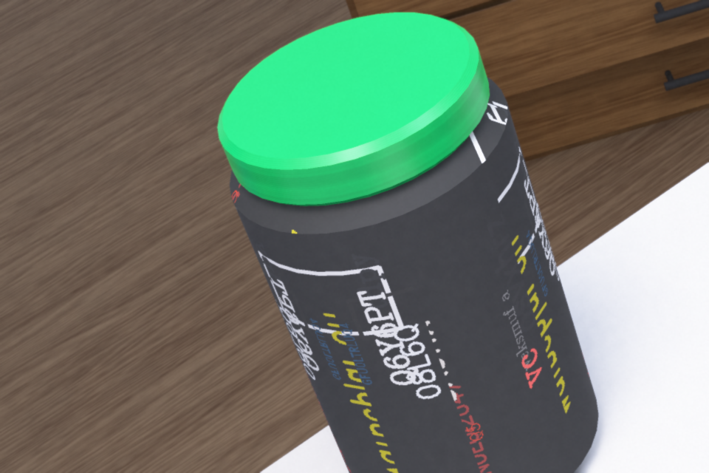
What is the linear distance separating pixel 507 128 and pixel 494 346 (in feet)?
0.192

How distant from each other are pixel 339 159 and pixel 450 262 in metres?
0.042

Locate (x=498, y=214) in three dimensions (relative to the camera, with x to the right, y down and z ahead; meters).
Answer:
(0.038, -0.006, 0.433)

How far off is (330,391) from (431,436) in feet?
0.102

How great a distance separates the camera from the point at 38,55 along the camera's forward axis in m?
2.857

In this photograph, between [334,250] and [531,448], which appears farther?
[531,448]

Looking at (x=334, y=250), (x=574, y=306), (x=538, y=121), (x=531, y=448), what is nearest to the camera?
(x=334, y=250)

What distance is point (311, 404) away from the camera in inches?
73.80

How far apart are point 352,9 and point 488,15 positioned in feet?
0.581

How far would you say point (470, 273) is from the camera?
432mm

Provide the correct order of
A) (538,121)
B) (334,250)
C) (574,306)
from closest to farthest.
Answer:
1. (334,250)
2. (574,306)
3. (538,121)

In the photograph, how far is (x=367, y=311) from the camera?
17.06 inches

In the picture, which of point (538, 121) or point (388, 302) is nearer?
point (388, 302)

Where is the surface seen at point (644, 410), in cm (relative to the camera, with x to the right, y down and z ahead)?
(8.7, 5.2, 50.2)

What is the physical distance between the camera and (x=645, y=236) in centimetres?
57.1

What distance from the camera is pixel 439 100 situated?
41.5 cm

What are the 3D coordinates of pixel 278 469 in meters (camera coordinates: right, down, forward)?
(-0.024, 0.075, 0.532)

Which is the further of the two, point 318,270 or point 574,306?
point 574,306

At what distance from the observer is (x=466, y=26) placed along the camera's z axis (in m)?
1.925

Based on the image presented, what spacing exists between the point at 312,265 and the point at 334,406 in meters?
0.056

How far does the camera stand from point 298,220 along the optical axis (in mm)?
424

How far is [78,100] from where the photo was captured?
266.9cm

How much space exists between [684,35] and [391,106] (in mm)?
1587
